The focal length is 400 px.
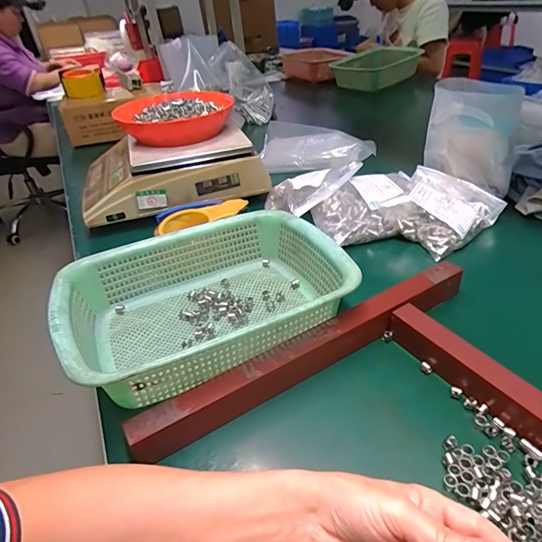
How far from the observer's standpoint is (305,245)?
0.509 metres

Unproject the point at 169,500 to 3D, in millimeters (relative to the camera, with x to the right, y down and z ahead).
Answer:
(-66, 151, 263)

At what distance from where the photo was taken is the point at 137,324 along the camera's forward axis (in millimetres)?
489

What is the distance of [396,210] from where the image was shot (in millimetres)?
610

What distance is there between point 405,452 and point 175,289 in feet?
1.111

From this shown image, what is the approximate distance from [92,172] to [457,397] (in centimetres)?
76.0

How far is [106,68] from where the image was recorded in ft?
7.124

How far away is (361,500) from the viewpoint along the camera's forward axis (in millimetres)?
228

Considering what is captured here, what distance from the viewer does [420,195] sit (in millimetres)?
571

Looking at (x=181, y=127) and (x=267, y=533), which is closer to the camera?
(x=267, y=533)

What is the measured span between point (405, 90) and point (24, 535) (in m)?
1.444

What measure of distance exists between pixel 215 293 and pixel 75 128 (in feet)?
2.833

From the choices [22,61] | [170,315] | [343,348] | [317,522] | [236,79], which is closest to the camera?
[317,522]

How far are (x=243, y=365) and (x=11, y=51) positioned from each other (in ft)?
8.601

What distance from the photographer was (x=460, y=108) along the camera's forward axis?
571mm

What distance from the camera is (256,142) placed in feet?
4.073

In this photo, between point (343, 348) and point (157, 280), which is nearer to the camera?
point (343, 348)

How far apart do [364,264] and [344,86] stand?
1.026 meters

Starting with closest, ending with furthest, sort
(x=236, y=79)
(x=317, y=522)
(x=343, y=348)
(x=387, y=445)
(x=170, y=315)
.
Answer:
(x=317, y=522), (x=387, y=445), (x=343, y=348), (x=170, y=315), (x=236, y=79)

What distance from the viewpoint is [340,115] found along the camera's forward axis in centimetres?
142.6

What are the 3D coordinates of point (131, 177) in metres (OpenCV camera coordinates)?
(-0.225, -0.151, 0.668)

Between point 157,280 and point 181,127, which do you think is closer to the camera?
point 157,280

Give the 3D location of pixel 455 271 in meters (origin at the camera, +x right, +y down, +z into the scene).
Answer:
(0.222, 0.000, 0.474)
